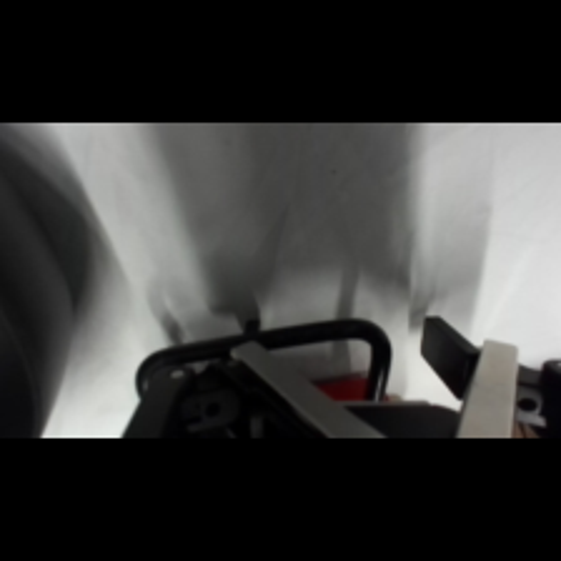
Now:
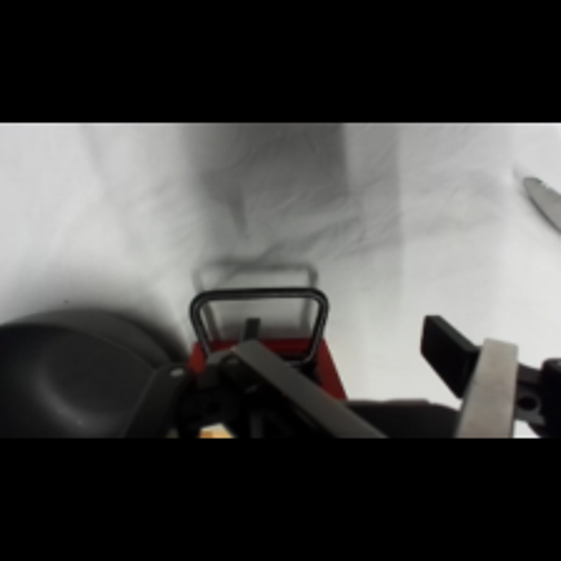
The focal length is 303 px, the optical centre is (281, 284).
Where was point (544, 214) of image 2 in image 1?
out of view
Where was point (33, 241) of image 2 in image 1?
out of view
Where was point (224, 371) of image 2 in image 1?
on the gripper
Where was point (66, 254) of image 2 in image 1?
out of view
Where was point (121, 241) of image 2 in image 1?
out of view
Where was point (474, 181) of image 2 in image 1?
out of view
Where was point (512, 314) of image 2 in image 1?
out of view
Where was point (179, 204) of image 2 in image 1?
out of view
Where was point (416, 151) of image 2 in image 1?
out of view
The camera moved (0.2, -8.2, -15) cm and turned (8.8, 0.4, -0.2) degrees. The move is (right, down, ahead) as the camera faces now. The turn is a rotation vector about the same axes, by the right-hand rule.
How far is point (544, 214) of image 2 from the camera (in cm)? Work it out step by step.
In image 1: out of view, so can't triangulate
Depth by eye ≈ 25.2 cm
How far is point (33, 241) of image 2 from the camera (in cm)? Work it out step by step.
In image 1: out of view, so can't triangulate
Depth by eye ≈ 23.1 cm
